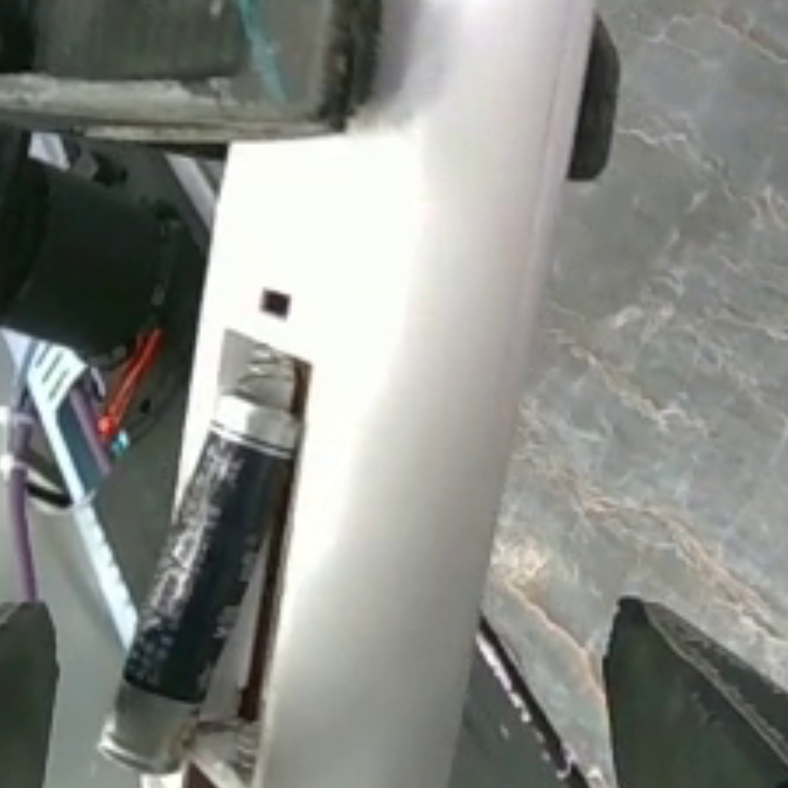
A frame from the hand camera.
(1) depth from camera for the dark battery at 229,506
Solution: Depth: 0.144m.
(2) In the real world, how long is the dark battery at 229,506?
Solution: That's around 0.046m.
